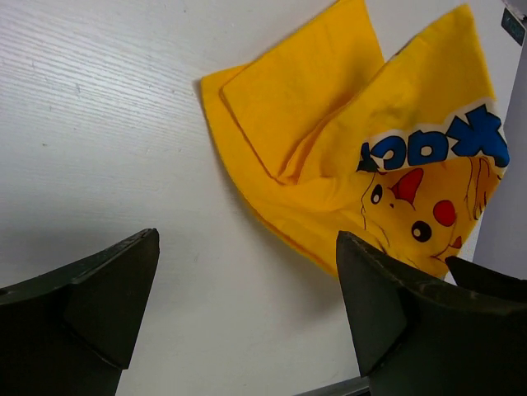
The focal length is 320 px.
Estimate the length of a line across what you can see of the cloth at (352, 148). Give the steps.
Real span ≈ 26.7 cm
Edge pixels: (234, 181), (494, 109)
Apparent span = √((494 - 234)² + (181 - 109)²) = 270 px
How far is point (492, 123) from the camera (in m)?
0.312
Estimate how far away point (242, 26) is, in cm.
32.5
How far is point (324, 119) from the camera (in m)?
0.363
